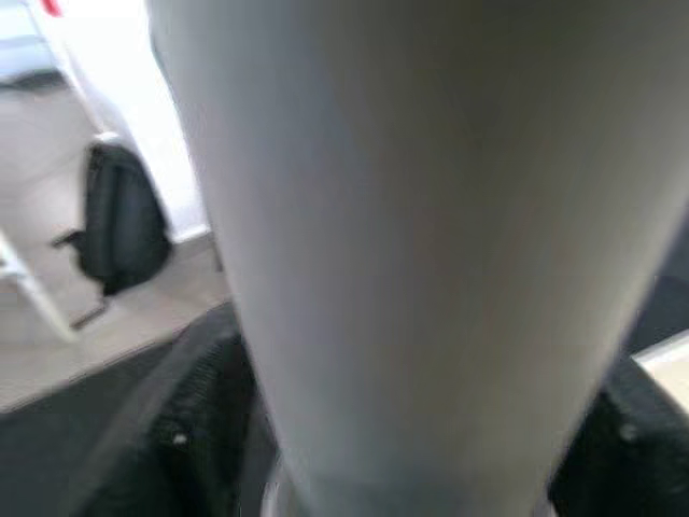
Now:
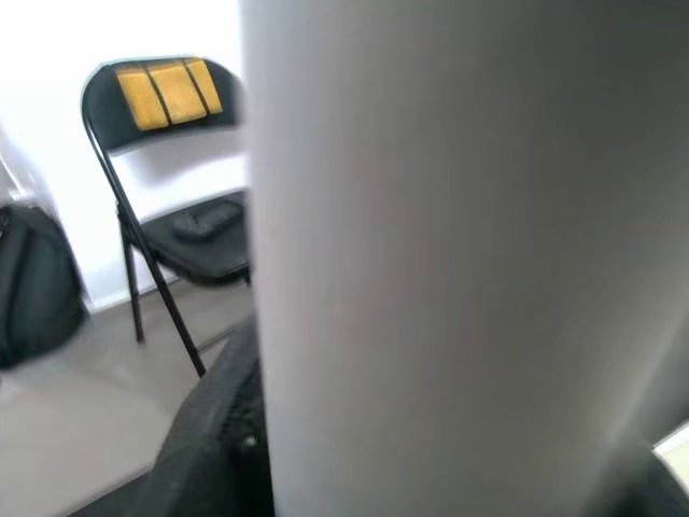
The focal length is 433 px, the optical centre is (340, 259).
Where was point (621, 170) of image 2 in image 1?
out of view
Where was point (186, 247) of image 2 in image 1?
hidden
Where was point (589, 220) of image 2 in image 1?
out of view
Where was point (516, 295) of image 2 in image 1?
out of view
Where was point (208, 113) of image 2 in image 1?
hidden
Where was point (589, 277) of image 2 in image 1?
out of view
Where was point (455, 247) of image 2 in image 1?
out of view
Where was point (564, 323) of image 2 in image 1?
out of view
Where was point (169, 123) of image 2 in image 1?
hidden
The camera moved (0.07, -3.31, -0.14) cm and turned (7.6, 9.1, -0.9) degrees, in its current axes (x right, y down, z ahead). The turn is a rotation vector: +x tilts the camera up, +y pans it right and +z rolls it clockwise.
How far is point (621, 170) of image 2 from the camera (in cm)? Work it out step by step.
In image 1: out of view, so can't triangulate
Depth ≈ 4.2 cm
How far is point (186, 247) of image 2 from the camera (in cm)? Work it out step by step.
In image 1: hidden, so can't triangulate
Depth ≈ 87.0 cm
